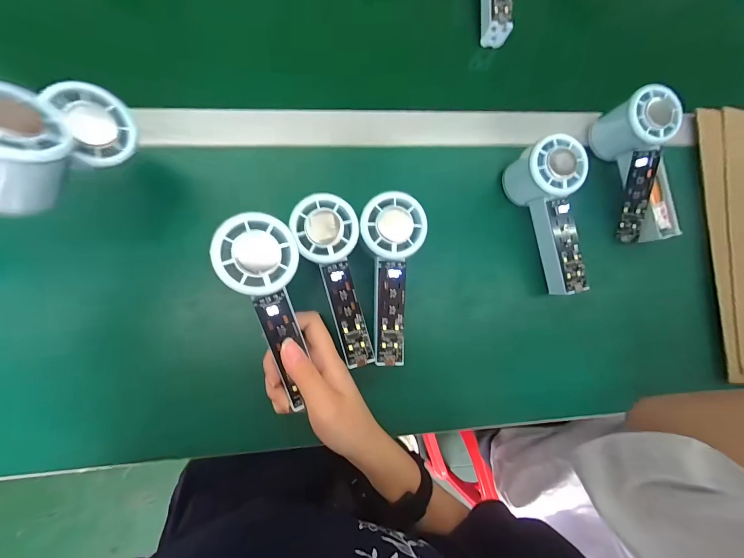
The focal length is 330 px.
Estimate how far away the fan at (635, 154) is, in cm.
34.5
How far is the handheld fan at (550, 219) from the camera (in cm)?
33.5
